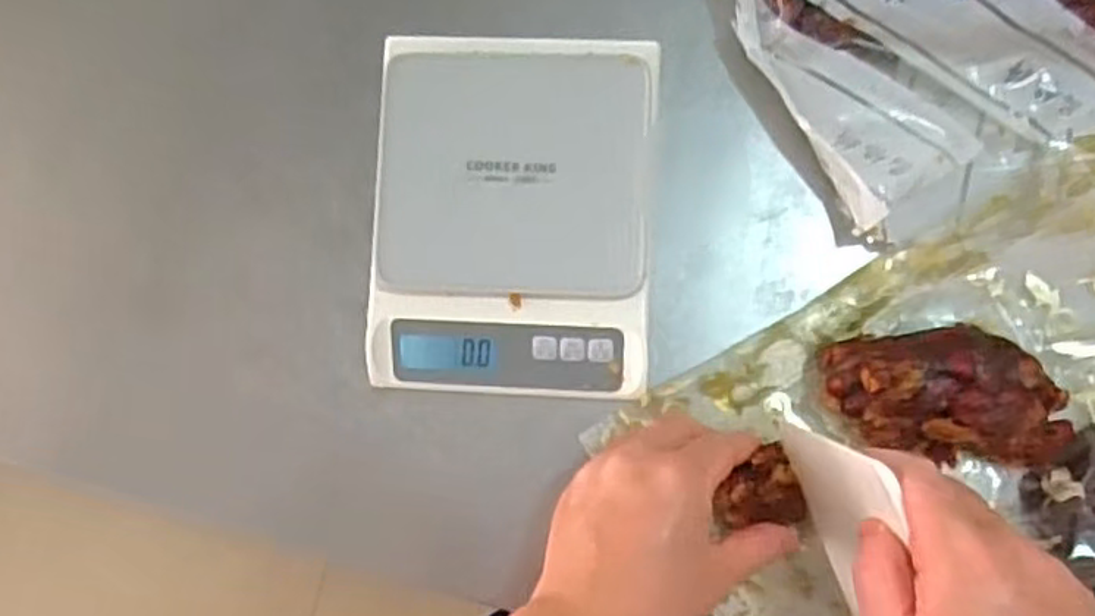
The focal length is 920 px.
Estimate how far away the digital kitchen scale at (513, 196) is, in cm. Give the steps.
Edges: (513, 39), (513, 396)
Physical size: about 18.8 cm
Size in pixels = 396 - 39 = 357 px
Distance = focal length * physical size / size in pixels = 920 * 18.8 / 357 = 48.4 cm
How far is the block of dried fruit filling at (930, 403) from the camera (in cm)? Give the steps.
Edges: (818, 390), (1068, 396)
Physical size: about 12.5 cm
Size in pixels = sqrt((1068 - 818)^2 + (396 - 390)^2) = 250 px
Distance = focal length * physical size / size in pixels = 920 * 12.5 / 250 = 46.0 cm
